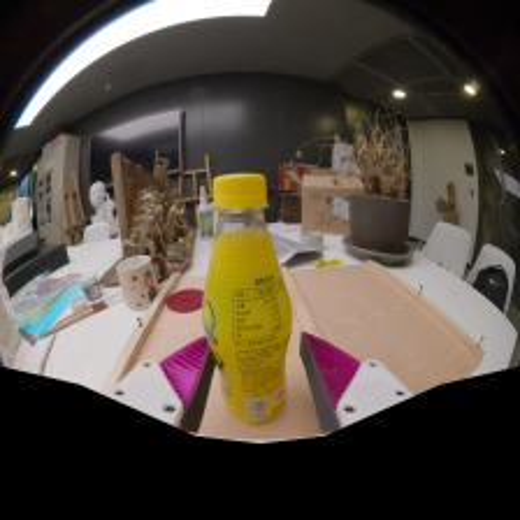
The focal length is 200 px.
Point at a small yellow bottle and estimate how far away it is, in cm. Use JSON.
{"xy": [247, 312], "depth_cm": 11.3}
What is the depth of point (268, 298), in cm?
11.7
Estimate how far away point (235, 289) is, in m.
0.111
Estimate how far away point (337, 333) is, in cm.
29.4
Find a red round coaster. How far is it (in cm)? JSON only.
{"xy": [189, 300], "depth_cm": 39.9}
